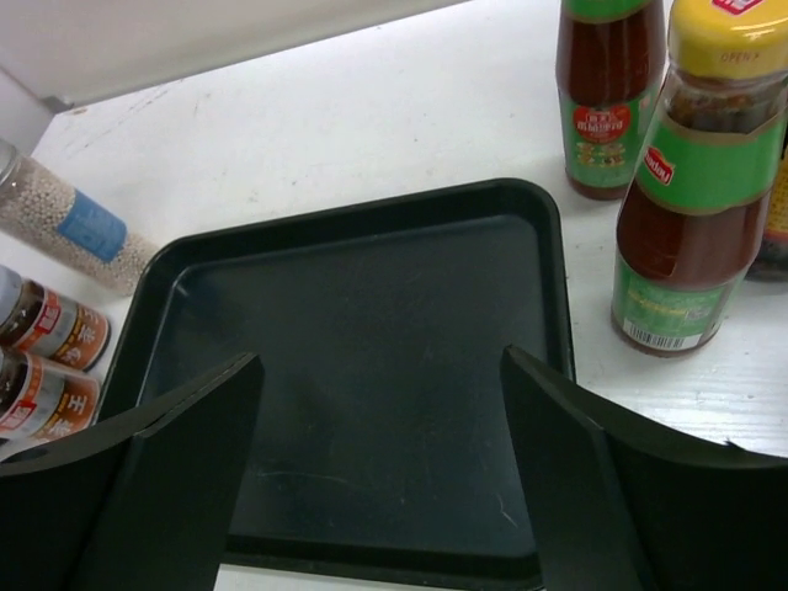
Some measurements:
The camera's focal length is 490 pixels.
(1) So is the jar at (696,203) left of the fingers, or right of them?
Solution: The answer is right.
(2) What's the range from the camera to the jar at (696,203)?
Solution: Looks like 15.5 centimetres.
